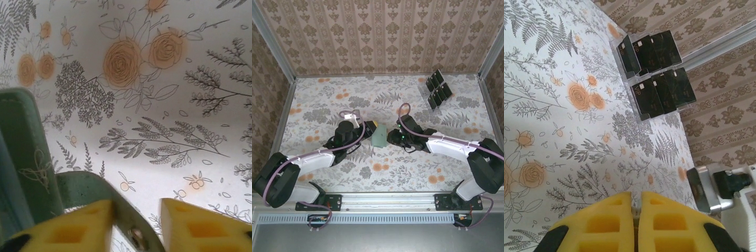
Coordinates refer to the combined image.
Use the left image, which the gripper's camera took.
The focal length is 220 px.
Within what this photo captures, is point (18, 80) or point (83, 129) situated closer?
point (83, 129)

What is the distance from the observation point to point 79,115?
217 millimetres

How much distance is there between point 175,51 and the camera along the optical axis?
0.154m

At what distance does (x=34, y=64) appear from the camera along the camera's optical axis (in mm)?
260

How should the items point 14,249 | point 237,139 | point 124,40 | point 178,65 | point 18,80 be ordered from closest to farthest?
1. point 14,249
2. point 237,139
3. point 178,65
4. point 124,40
5. point 18,80

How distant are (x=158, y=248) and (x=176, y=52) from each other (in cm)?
12.4

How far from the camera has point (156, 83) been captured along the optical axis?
16.5cm

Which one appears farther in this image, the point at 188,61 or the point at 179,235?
the point at 188,61

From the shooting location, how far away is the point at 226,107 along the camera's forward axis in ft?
0.444

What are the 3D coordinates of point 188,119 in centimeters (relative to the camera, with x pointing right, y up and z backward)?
(4.4, 0.5, -15.1)

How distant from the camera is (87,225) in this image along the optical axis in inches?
2.75

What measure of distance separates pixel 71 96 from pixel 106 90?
4.7 centimetres

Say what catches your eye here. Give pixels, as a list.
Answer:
- card holder (21, 153)

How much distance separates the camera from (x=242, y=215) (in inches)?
5.24

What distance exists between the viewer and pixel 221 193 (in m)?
0.140

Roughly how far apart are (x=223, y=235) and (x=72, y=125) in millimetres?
183

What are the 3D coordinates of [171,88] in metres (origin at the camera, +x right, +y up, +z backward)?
(0.033, 0.027, -0.157)

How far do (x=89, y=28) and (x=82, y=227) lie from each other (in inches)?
7.16
